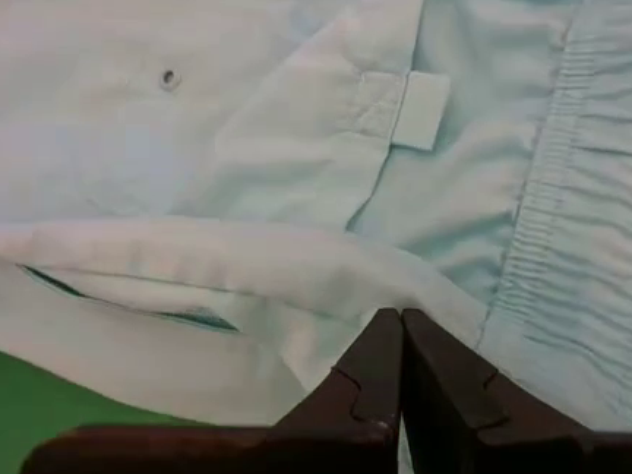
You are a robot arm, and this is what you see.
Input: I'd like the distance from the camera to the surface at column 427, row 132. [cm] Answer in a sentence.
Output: The range from the camera to the surface at column 427, row 132 is 18.7cm.
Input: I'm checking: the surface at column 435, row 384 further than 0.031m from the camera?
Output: yes
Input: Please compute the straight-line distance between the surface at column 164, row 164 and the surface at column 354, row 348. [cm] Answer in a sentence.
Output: In the real scene, the surface at column 164, row 164 and the surface at column 354, row 348 are separated by 16.5cm, point to point.
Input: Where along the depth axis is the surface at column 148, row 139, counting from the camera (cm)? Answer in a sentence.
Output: In camera coordinates, the surface at column 148, row 139 has a depth of 22.7cm.
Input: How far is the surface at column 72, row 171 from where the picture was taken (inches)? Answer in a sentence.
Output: The camera is separated from the surface at column 72, row 171 by 8.9in.
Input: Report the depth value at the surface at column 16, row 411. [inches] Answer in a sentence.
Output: The surface at column 16, row 411 lies at roughly 8.0in from the camera.
